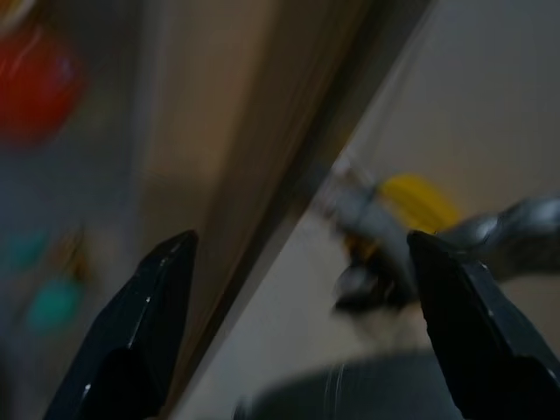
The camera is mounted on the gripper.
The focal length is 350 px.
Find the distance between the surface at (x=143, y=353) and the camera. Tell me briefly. 70 mm, roughly.
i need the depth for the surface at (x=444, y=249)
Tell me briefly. Somewhere near 91 mm.
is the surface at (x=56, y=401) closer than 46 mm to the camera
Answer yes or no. no
